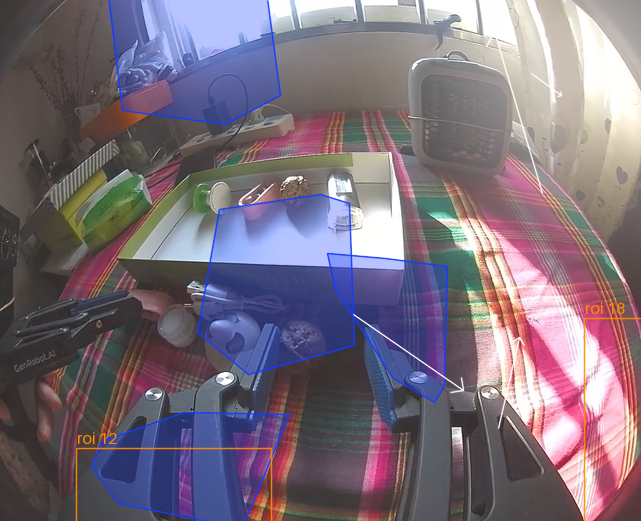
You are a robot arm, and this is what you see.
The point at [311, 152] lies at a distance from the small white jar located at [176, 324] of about 0.277 m.
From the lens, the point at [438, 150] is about 0.224 m away.
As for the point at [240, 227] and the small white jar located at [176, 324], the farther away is the point at [240, 227].
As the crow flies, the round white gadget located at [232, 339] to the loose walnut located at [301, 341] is 0.041 m.
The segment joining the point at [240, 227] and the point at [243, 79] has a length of 0.484 m.
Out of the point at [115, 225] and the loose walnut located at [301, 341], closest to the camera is the loose walnut located at [301, 341].
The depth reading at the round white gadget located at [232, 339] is 0.129 m.
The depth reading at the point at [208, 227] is 0.237 m.
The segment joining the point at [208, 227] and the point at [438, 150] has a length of 0.261 m.
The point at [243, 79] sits 0.446 m from the camera.
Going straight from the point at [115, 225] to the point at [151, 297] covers 0.230 m.
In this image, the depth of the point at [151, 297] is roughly 0.158 m.
